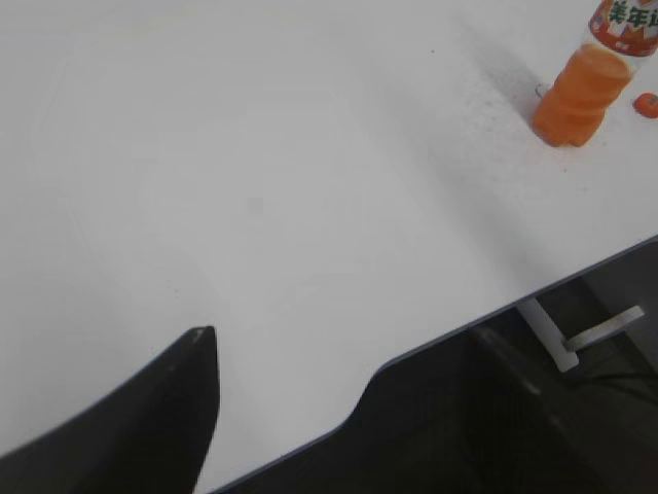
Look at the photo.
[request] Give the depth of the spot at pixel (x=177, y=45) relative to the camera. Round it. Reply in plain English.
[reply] Relative to the camera, the spot at pixel (x=177, y=45) sits at a depth of 0.53 m.
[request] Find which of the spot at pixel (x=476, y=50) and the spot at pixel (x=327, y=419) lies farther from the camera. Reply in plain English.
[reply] Of the spot at pixel (x=476, y=50) and the spot at pixel (x=327, y=419), the camera is farther from the spot at pixel (x=476, y=50).
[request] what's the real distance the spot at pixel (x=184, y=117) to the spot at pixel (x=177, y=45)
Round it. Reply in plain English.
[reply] The estimated distance from the spot at pixel (x=177, y=45) to the spot at pixel (x=184, y=117) is 0.11 m.
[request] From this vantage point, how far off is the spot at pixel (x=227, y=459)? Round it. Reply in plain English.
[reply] The photo places the spot at pixel (x=227, y=459) at a depth of 0.30 m.
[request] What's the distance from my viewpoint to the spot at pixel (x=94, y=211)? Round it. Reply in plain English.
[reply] The range from the camera to the spot at pixel (x=94, y=211) is 0.40 m.
